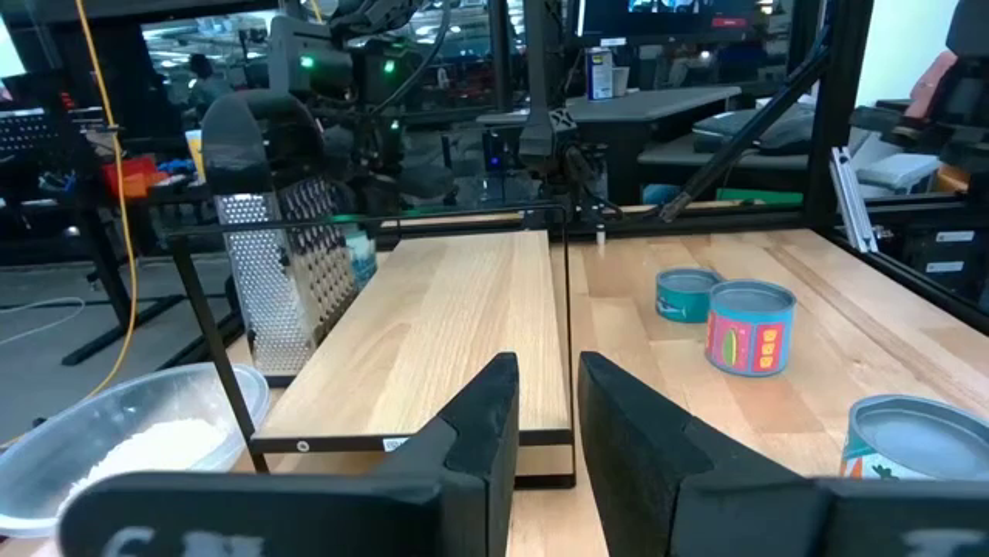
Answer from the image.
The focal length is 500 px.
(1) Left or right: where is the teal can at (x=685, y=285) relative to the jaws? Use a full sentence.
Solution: For alignment with the teal can at (x=685, y=285), the direction of travel is right.
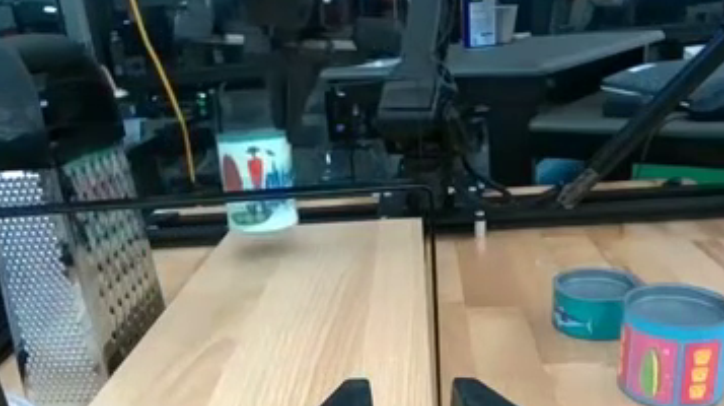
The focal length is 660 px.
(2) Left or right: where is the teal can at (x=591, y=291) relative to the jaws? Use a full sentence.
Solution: For alignment with the teal can at (x=591, y=291), the direction of travel is right.
